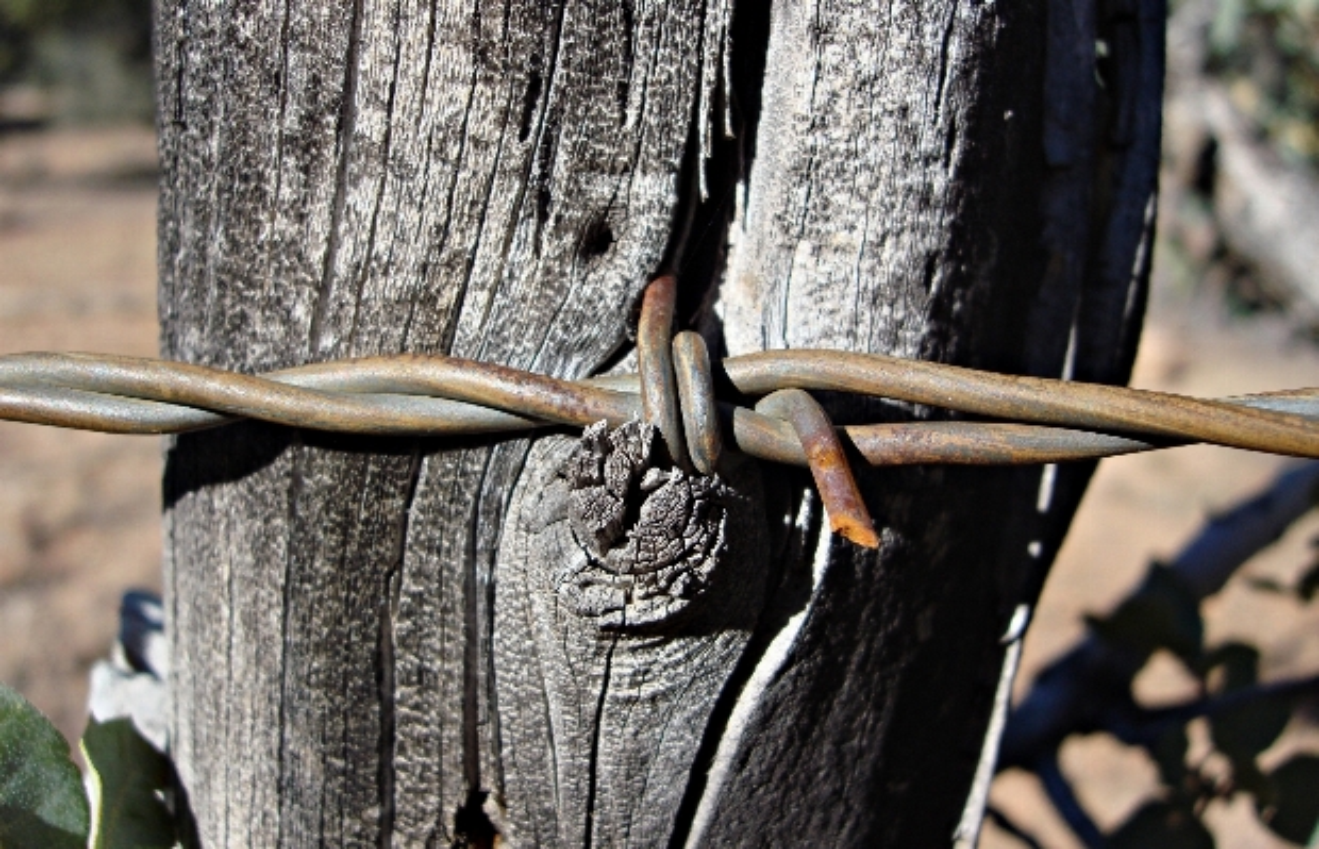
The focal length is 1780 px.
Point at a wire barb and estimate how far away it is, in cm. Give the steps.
Location: (826, 464)
Opposite edges: (786, 390), (871, 547)
Apparent span = √((871 - 786)² + (547 - 390)²) = 179 px
True span ≈ 1.7 cm
Distance = focal length · true span / apparent span = 1780 · 1.7 / 179 = 16.9 cm
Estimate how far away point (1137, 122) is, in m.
0.208
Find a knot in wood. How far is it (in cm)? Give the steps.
Location: (637, 530)
Opposite edges: (626, 424), (647, 624)
Apparent span = √((647 - 626)² + (624 - 424)²) = 201 px
True span ≈ 1.9 cm
Distance = focal length · true span / apparent span = 1780 · 1.9 / 201 = 16.8 cm
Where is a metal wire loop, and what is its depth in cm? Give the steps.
Location: (660, 367)
Opposite edges: (654, 279), (675, 464)
Apparent span = √((675 - 654)² + (464 - 279)²) = 186 px
True span ≈ 1.8 cm
Distance = focal length · true span / apparent span = 1780 · 1.8 / 186 = 17.2 cm
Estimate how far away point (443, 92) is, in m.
0.172
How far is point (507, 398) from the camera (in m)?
0.172
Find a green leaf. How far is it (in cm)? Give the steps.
Location: (1156, 618)
Opposite edges: (1088, 620), (1198, 618)
Apparent span = √((1198 - 1088)² + (620 - 618)²) = 110 px
True span ≈ 1.7 cm
Distance = focal length · true span / apparent span = 1780 · 1.7 / 110 = 27.5 cm
